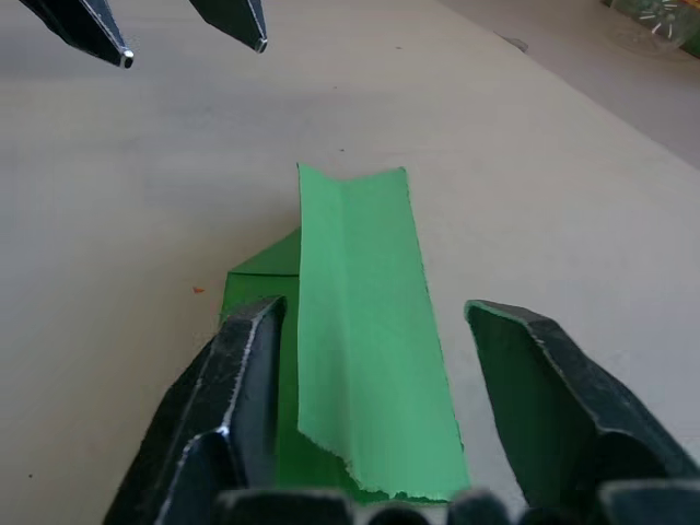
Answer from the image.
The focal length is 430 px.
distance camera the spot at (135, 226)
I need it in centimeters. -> 14.5 centimetres
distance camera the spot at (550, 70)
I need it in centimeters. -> 26.3 centimetres
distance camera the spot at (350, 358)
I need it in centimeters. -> 11.6 centimetres
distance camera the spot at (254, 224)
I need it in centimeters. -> 15.4 centimetres
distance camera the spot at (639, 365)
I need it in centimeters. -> 13.0 centimetres
